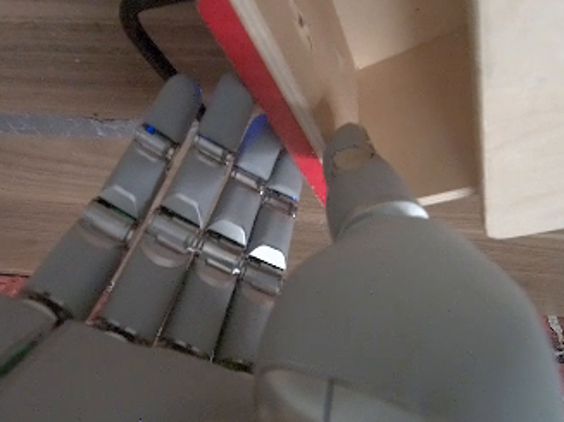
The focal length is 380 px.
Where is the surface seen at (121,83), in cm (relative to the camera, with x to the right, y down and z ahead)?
(-10.3, -7.4, 24.1)

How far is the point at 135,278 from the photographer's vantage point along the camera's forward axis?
0.303ft

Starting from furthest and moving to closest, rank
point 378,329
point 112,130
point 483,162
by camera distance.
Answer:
point 112,130
point 483,162
point 378,329

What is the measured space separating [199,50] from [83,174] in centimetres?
15.5

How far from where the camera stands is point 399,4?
179mm

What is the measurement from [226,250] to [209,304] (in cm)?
1.6

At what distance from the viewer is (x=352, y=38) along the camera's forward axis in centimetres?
18.6

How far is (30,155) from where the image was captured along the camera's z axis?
28.9 centimetres

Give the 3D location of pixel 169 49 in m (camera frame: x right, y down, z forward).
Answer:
(-0.066, -0.085, 0.224)

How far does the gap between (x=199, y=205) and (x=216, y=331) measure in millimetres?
34

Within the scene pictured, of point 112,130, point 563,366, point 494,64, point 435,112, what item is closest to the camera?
point 494,64

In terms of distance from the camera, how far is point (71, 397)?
2.18 inches

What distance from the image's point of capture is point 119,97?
24.9 cm

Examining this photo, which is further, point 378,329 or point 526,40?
point 526,40

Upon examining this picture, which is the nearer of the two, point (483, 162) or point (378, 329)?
point (378, 329)

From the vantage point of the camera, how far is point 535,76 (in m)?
0.109

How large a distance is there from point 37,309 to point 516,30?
119mm

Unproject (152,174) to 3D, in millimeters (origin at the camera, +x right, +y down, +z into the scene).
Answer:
(-38, -10, 109)

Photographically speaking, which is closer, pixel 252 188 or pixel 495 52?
pixel 495 52

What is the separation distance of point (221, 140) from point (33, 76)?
0.195 metres

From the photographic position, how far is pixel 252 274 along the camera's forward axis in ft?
0.388

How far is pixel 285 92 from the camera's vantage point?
111 mm
